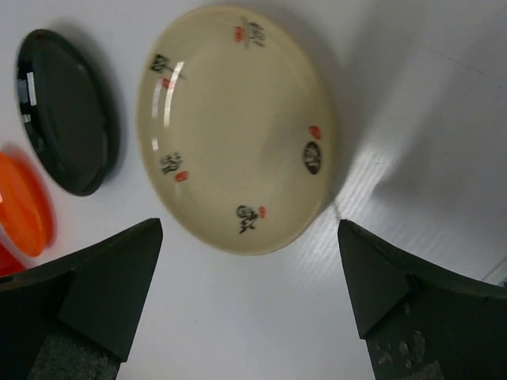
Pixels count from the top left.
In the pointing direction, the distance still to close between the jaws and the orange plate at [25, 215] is 15.0 cm.
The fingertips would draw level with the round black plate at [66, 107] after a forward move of 15.3 cm.
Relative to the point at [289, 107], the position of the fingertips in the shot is lower.
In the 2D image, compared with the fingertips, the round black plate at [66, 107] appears higher.
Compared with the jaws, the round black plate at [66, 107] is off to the left.
